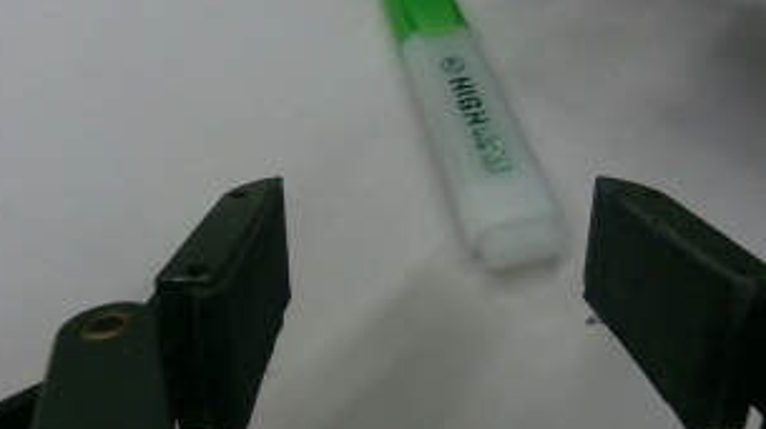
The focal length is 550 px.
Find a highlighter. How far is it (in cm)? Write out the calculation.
Pixel: (473, 156)
Edge pixels: (427, 128), (505, 101)
Span in pixels = √((505 - 427)² + (128 - 101)²) = 83 px
Actual span ≈ 2.5 cm
Depth = focal length · actual span / span in pixels = 550 · 2.5 / 83 = 16.6 cm
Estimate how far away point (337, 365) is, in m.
0.13
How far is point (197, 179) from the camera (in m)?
0.16
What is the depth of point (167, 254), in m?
0.15
